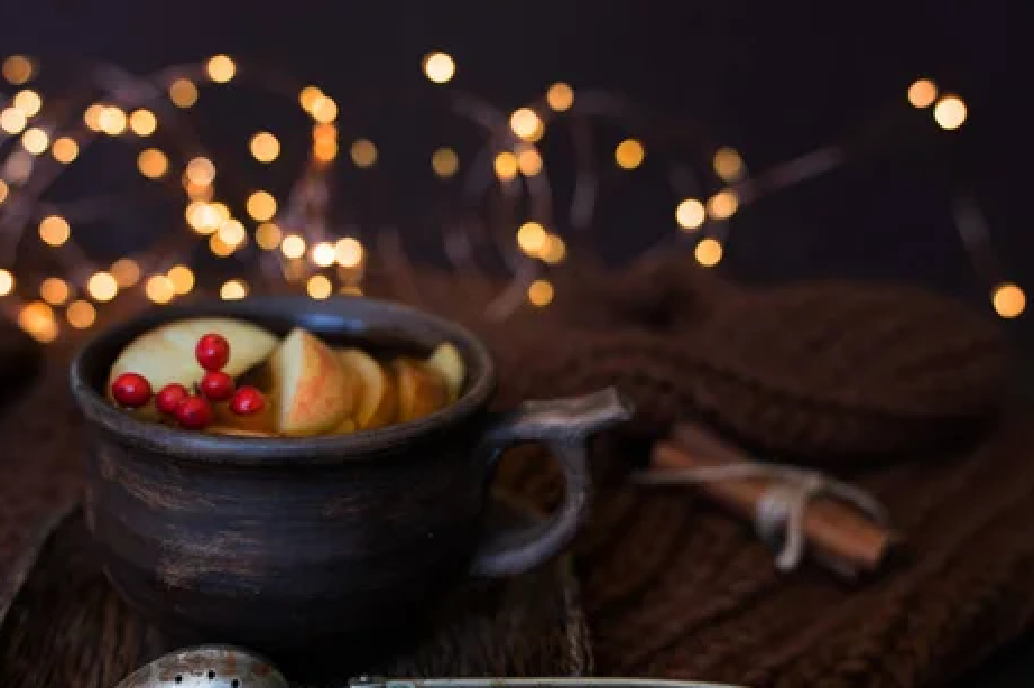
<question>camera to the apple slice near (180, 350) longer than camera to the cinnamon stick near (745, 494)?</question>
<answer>no</answer>
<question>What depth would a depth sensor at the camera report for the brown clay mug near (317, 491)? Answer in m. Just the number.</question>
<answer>0.477</answer>
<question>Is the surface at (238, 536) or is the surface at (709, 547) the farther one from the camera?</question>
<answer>surface at (709, 547)</answer>
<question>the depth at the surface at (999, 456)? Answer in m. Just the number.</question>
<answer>0.673</answer>
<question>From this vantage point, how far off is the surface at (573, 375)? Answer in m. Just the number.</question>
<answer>0.637</answer>
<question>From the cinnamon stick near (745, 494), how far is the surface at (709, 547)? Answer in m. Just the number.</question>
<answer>0.020</answer>
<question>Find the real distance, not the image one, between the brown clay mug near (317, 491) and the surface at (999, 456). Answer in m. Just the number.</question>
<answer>0.281</answer>
